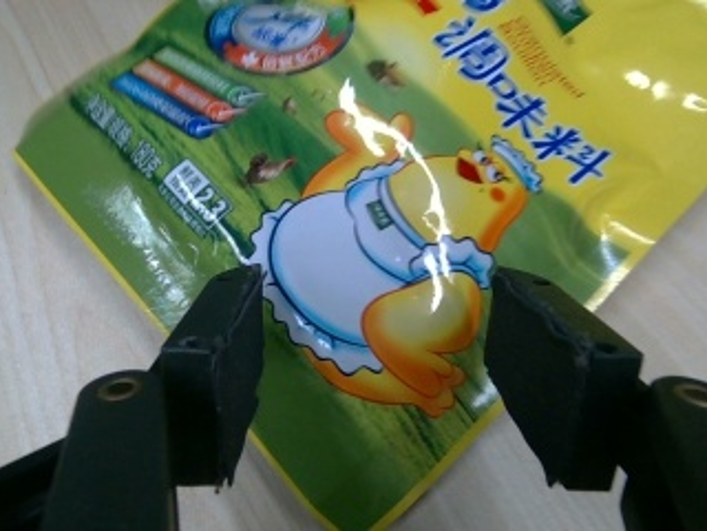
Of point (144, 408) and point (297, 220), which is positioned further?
point (297, 220)

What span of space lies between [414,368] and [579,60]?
0.365 ft

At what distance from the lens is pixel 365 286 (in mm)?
110

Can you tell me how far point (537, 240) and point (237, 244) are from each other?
0.074 meters

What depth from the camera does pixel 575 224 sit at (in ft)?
0.417

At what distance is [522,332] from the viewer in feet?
0.266

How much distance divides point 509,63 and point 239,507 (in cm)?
13.8

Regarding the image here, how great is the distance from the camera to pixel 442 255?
0.378ft

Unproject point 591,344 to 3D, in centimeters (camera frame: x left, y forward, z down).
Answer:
(-3.2, 6.6, 1.1)

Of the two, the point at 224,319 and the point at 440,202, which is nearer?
the point at 224,319

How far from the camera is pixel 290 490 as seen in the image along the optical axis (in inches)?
4.40

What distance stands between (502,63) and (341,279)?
0.082 meters

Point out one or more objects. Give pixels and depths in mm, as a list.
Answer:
- pouch (392, 167): 120 mm

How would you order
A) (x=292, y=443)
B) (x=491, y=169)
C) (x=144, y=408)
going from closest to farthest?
(x=144, y=408)
(x=292, y=443)
(x=491, y=169)

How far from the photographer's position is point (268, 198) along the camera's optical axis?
0.114 m

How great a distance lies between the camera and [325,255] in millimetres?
111

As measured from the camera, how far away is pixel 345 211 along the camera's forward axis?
0.115 m

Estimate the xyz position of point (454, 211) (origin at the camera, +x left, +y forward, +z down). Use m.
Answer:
(-0.024, 0.119, -0.013)
